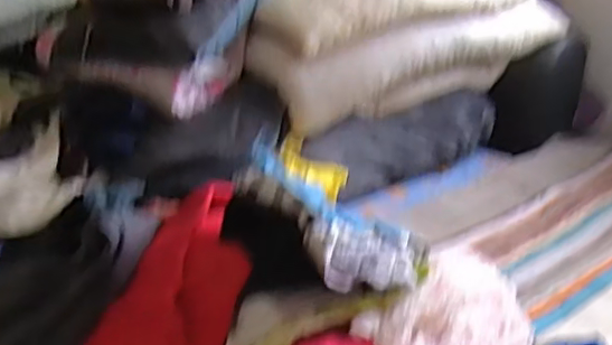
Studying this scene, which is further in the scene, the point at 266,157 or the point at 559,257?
the point at 559,257

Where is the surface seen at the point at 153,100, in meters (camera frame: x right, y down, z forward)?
(-0.286, -0.133, 1.312)

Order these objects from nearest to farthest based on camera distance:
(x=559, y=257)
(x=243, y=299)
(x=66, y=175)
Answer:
1. (x=243, y=299)
2. (x=559, y=257)
3. (x=66, y=175)

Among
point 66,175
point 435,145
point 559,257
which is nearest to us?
point 559,257

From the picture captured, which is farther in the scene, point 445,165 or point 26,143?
point 445,165

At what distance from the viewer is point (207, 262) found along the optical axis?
33.74 inches

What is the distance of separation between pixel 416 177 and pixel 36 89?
2.734 ft

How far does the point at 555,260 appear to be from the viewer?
1147 millimetres

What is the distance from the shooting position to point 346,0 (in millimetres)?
1333

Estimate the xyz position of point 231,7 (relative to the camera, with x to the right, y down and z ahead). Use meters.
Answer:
(-0.140, -0.316, 1.339)

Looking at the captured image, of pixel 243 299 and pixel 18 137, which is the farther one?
pixel 18 137

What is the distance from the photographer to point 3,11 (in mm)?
1687

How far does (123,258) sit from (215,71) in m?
0.595

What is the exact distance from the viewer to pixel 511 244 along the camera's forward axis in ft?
3.990

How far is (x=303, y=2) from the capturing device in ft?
4.383

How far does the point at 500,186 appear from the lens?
1425 millimetres

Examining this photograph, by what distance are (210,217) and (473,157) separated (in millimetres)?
880

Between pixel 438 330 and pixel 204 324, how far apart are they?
0.282m

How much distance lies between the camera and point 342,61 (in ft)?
4.468

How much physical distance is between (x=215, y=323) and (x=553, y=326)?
56.3 cm

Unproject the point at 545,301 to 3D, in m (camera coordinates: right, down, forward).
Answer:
(0.410, 0.220, 1.064)

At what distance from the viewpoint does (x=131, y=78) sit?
133.6cm

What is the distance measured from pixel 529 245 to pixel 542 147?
0.545m
